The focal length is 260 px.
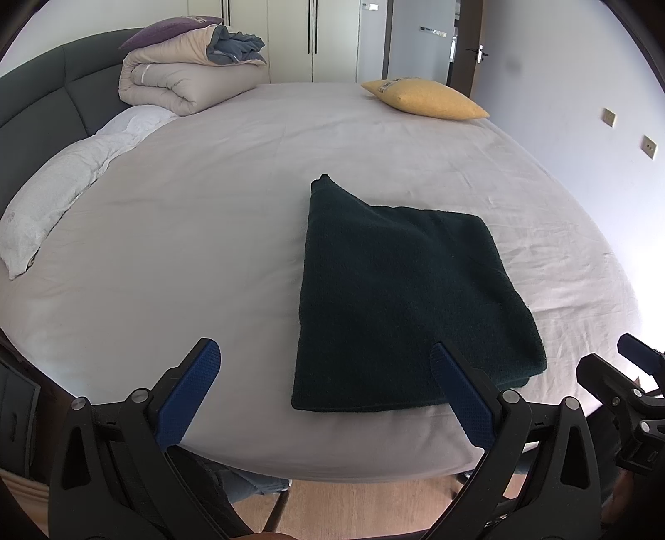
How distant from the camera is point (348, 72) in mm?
1799

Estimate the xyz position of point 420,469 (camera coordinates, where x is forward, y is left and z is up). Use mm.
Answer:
(144, -72, -152)

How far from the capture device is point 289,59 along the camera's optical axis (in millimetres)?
1709

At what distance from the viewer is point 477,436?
64mm

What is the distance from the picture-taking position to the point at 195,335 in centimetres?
23.7

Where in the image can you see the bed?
[208, 233]

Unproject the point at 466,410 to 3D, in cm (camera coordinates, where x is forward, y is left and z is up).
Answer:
(7.6, -5.2, -5.2)

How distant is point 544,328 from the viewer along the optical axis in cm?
20.4

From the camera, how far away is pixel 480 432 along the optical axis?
0.205ft

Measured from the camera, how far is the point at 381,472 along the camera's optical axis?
146mm

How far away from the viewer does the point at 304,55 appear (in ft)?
5.504
